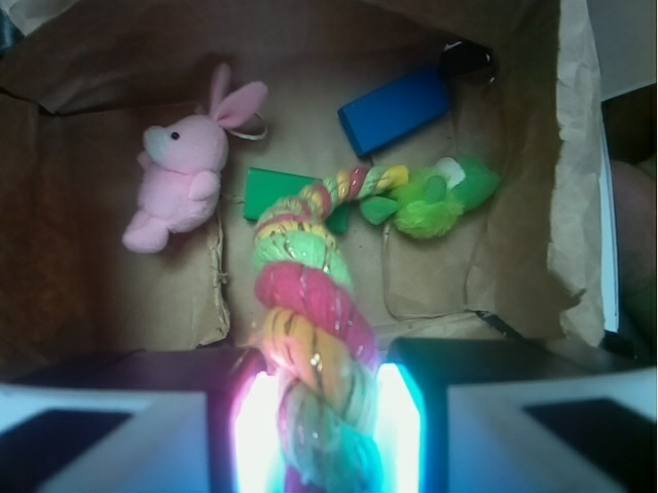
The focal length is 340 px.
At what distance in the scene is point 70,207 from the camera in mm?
205

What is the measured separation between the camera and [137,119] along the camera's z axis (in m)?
0.203

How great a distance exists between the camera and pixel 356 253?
0.223 m

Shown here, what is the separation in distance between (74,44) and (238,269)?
14.4cm

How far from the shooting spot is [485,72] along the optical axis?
18.3 centimetres

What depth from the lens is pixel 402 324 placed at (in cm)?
22.3

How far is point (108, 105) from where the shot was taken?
19.9 centimetres

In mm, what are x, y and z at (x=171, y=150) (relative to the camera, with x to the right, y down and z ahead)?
(-72, -51, 170)

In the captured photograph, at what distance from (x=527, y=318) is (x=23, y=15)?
0.234m

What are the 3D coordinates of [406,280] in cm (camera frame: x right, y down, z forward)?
(6.1, 1.9, 22.1)

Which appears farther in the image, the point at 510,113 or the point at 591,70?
the point at 510,113

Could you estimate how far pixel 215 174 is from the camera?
0.178m

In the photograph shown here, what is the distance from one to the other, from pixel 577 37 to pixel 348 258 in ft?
0.520

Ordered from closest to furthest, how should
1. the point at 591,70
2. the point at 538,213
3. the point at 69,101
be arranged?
the point at 591,70, the point at 538,213, the point at 69,101

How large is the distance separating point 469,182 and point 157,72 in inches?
7.28

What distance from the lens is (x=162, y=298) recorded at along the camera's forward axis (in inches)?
8.29

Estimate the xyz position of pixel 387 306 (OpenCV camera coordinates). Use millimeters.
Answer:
(49, 36, 223)

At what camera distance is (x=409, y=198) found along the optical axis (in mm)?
187

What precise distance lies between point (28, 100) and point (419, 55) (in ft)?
0.700

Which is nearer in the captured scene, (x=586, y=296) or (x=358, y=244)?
(x=586, y=296)

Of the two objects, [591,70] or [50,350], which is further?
[50,350]

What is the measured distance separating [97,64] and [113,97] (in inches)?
1.18

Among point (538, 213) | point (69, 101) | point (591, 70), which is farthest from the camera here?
point (69, 101)
